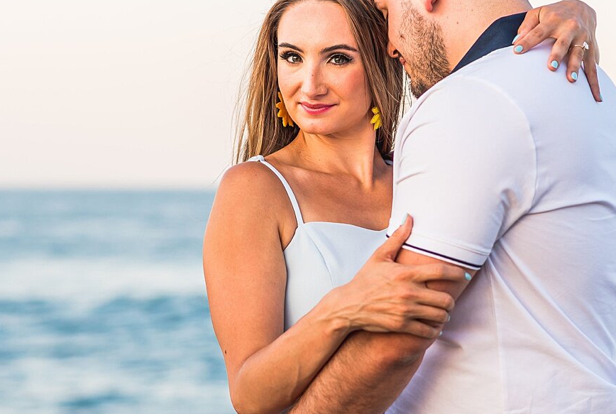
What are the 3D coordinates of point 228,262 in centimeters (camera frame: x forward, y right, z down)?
(255, -20, 14)

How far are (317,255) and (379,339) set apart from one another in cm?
59

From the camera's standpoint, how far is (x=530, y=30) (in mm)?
2172

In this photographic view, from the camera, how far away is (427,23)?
7.86ft

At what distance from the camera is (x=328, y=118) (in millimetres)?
2869

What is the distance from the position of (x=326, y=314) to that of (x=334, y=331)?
40mm

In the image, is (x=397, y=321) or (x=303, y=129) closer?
(x=397, y=321)

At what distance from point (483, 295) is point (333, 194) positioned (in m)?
0.83

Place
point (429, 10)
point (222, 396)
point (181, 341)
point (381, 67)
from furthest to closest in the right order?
point (181, 341) > point (222, 396) > point (381, 67) > point (429, 10)

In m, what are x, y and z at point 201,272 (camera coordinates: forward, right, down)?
(28.40, -2.98, 1.82)

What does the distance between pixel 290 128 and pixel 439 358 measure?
46.0 inches

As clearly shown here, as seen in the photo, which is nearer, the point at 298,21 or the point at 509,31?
the point at 509,31

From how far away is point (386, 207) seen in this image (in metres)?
2.96

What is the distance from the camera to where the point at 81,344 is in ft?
63.3

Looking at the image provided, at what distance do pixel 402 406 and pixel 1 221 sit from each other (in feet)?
158

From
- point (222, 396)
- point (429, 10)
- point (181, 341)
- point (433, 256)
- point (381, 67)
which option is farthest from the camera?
point (181, 341)

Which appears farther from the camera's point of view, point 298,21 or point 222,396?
point 222,396

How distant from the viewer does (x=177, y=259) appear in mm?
32580

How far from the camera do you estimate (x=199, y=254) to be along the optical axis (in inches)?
1381

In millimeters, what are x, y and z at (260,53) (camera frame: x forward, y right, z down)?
(3054, -142, -463)

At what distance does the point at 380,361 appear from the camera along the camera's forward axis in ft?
6.83

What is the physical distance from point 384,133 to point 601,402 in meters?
1.19

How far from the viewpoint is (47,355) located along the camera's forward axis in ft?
61.3
